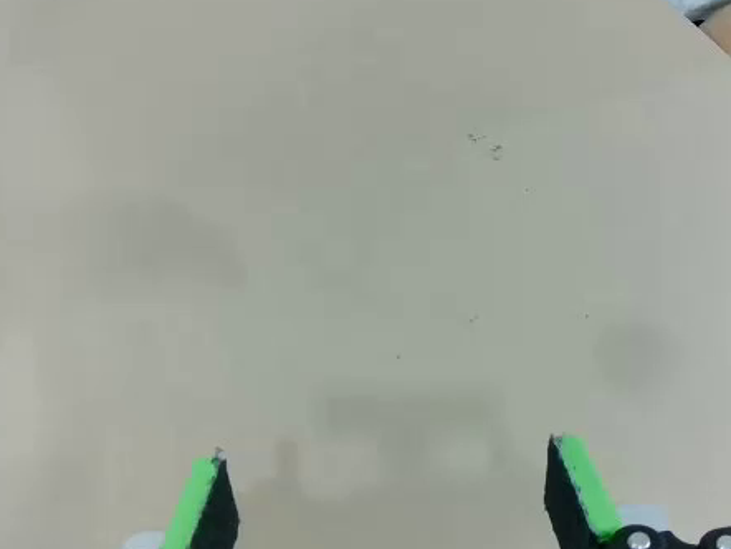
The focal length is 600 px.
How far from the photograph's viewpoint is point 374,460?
0.835ft

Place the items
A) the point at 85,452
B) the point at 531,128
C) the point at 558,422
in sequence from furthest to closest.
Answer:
the point at 531,128 → the point at 558,422 → the point at 85,452

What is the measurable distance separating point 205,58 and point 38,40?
10.0 cm

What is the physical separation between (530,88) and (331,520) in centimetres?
23.9

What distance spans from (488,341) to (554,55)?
167 mm

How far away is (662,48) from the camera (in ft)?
1.057

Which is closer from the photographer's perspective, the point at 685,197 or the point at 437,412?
the point at 437,412

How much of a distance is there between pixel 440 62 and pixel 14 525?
1.032 feet

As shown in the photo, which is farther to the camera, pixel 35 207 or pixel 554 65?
pixel 554 65

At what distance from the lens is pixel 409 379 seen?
264mm

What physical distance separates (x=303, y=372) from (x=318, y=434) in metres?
0.028

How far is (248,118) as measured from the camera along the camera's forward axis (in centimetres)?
27.9

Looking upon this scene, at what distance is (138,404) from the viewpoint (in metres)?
0.247

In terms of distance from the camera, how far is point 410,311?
270mm

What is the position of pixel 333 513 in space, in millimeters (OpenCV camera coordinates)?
(-15, 105, 248)

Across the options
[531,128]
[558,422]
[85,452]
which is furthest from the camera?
[531,128]

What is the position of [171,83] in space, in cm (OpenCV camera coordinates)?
(-9.8, -9.5, 27.7)

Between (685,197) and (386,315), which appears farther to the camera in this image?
(685,197)

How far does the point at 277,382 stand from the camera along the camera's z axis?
0.842 feet

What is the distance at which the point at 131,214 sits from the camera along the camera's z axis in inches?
10.35

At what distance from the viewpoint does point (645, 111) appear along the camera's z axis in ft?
1.015

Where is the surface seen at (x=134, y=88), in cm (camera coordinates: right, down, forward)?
(-11.7, -9.3, 27.5)

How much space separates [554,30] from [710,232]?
0.147 meters
